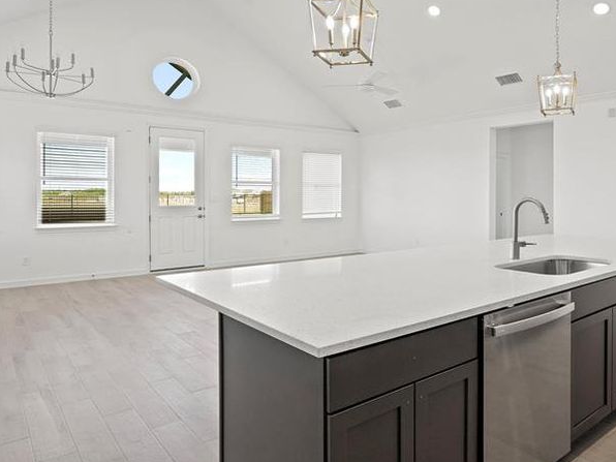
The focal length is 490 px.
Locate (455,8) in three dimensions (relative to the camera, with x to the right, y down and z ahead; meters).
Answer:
(1.76, -2.65, 5.52)

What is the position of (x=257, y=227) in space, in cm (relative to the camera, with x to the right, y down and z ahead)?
(-83, -7, 882)

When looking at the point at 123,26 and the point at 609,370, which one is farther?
the point at 123,26

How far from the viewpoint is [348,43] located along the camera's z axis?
6.85 ft

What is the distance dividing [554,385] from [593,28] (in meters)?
4.67

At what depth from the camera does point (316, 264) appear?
8.57 ft

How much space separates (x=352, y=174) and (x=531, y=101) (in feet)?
13.6

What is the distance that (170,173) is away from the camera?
26.1 feet

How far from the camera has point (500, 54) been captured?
233 inches

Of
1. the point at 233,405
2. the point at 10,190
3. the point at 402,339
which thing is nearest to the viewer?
the point at 402,339

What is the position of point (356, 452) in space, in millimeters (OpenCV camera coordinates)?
(137, 594, 1349)

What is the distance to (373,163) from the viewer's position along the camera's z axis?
31.6 feet

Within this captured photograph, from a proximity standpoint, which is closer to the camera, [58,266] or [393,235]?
[58,266]

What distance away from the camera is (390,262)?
8.50 ft

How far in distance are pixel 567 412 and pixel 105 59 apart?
7209 mm

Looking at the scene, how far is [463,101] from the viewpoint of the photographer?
7.32 m

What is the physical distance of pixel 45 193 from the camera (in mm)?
7048

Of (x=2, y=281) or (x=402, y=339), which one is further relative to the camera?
(x=2, y=281)

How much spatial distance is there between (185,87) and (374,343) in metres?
7.44

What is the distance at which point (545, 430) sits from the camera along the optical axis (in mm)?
1895

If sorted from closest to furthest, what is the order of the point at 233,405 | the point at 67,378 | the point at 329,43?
the point at 233,405
the point at 329,43
the point at 67,378

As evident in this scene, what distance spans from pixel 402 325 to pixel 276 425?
0.48 metres

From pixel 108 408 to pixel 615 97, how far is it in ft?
20.6
